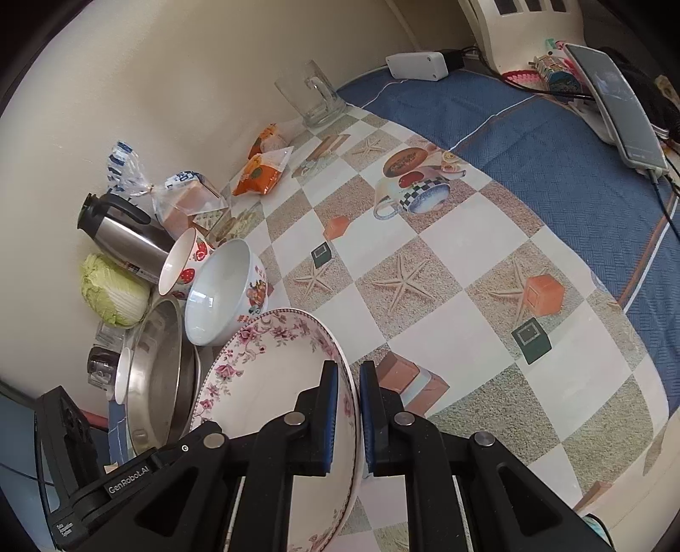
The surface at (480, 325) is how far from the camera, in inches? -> Around 6.0 in.
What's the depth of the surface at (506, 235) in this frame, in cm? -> Around 16.2 cm.
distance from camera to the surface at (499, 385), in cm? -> Around 13.2 cm.
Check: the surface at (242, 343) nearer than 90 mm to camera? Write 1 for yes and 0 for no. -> 0
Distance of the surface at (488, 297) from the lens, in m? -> Around 0.156 m.
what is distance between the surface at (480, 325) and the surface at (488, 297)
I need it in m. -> Around 0.020 m.
